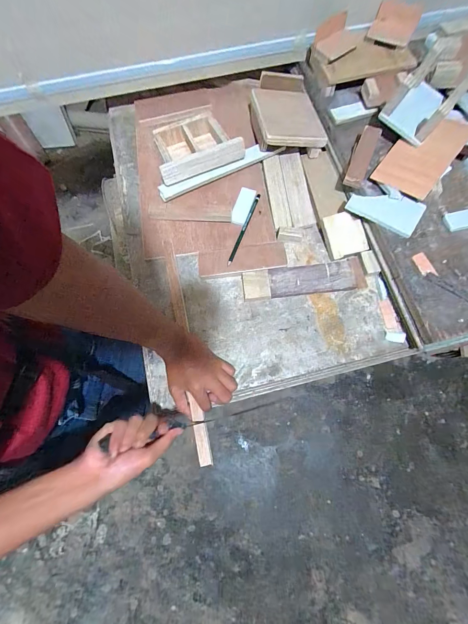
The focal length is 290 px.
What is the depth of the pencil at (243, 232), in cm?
53.3
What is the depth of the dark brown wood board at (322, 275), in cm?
50.7
